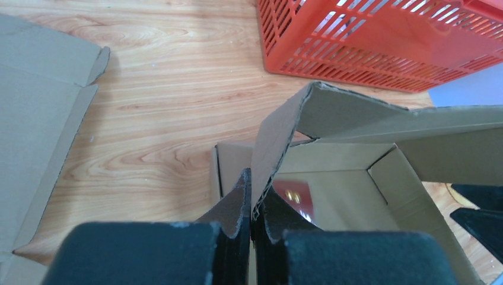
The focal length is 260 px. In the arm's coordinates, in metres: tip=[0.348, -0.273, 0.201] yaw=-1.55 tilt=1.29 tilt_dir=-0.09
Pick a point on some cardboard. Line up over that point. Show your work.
Cardboard: at (53, 63)
Spot straight below the gripper: (195, 212)
Error right in the picture: about -0.183 m
Error up in the picture: about 0.157 m
Picture right, in the arm's axes = (cos(yaw), sin(yaw)) = (cos(-1.55), sin(-1.55)) = (0.021, -1.000)
Picture up, in the arm's axes = (-sin(yaw), cos(yaw)) = (1.000, 0.021)
Move = error right * picture right + error up * picture up = -0.183 * (0.021, -1.000) + 0.157 * (1.000, 0.021) = (0.153, 0.186) m
New position = tip + move = (0.348, -0.273) + (0.153, 0.186) = (0.501, -0.087) m
Length of the move = sqrt(0.153^2 + 0.186^2) = 0.241 m
Lined up already (within 0.02 m)? 0.241 >= 0.02, so no
